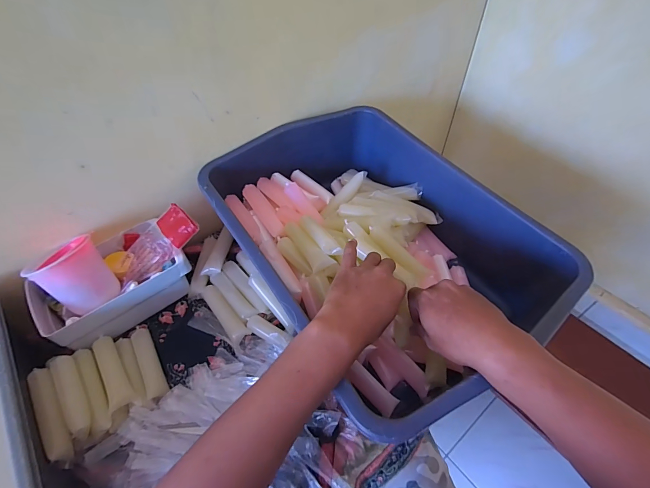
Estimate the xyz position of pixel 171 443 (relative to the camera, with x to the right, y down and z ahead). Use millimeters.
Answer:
(-187, 243, 413)

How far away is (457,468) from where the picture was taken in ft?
3.145

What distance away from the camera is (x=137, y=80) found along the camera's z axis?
43.5cm

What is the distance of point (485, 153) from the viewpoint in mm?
983

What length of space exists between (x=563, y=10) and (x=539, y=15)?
0.146ft

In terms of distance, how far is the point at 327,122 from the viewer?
24.57 inches

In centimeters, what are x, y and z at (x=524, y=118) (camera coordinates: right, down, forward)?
(51.2, -32.3, 86.9)

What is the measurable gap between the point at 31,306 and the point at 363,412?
0.468 metres

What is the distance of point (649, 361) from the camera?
84.5cm

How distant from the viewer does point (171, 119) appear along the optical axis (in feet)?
1.585

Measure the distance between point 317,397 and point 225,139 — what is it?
42.0cm

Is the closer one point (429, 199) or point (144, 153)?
point (144, 153)

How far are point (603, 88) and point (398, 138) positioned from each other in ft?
1.698

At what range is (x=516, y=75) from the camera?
0.822 metres

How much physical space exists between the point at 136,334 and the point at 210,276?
0.135m

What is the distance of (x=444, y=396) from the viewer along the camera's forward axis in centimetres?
32.9

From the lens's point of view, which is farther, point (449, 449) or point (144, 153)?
point (449, 449)

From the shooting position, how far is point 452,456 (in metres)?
0.972

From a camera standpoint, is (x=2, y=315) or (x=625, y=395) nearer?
(x=2, y=315)

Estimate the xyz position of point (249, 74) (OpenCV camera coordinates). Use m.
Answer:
(-0.118, -0.266, 0.531)

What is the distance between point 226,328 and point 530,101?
874 millimetres

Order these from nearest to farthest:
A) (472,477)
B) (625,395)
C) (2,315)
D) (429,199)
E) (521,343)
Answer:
(521,343), (2,315), (429,199), (625,395), (472,477)

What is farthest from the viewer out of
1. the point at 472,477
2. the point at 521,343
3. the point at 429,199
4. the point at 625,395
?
the point at 472,477
